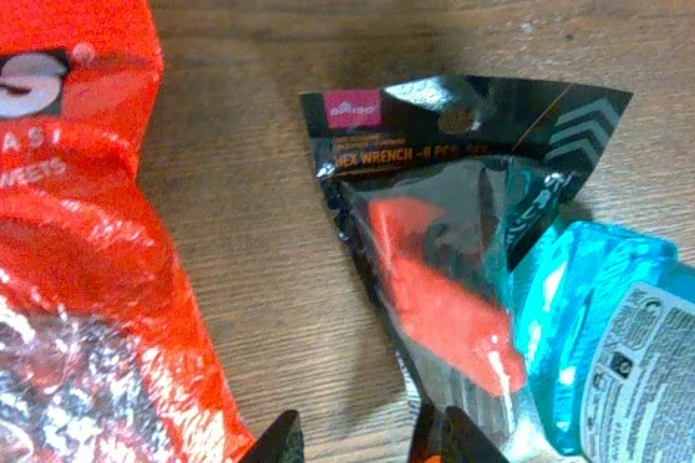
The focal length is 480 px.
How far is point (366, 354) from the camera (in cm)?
16.7
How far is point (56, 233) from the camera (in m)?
0.097
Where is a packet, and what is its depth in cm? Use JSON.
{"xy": [455, 155], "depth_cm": 13.5}
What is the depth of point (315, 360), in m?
0.163
